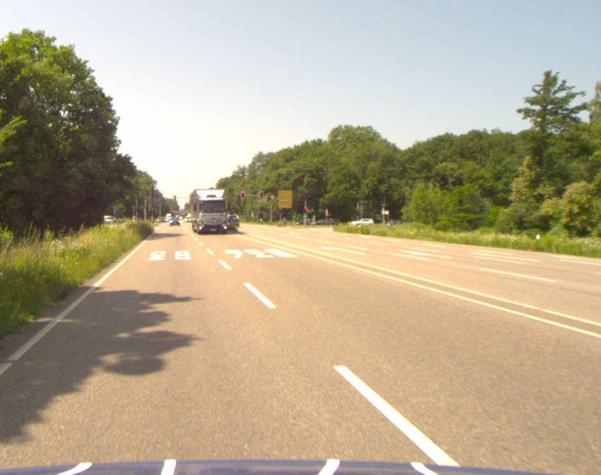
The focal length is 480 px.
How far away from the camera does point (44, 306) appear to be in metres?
7.86

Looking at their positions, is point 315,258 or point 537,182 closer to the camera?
point 315,258

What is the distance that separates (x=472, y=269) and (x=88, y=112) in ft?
93.1

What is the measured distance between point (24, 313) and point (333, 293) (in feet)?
20.1

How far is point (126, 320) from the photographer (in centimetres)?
734

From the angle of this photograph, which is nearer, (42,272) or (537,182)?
(42,272)

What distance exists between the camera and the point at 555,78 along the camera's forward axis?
2937 inches

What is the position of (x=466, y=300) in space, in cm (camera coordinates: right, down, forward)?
(295, 119, 1057)

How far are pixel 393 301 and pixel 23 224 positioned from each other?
25514mm

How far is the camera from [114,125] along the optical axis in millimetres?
35337

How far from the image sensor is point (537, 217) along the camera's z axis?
68.6m

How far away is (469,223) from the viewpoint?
80984 millimetres

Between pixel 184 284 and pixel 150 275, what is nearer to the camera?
pixel 184 284

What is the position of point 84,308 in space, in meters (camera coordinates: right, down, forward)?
(-4.04, 1.34, 8.31)

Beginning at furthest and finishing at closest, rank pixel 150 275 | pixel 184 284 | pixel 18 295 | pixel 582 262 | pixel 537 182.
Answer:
1. pixel 537 182
2. pixel 582 262
3. pixel 150 275
4. pixel 184 284
5. pixel 18 295

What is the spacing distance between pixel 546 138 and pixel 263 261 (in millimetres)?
66539

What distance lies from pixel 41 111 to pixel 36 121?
109 cm

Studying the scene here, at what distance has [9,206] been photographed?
984 inches

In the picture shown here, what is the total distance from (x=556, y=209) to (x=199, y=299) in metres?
64.6

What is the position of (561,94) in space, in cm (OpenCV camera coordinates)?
(3176, -1875, 7338)

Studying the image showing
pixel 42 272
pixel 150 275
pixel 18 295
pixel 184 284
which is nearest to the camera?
pixel 18 295

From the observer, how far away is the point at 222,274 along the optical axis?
1350 cm

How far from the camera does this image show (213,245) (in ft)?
85.0
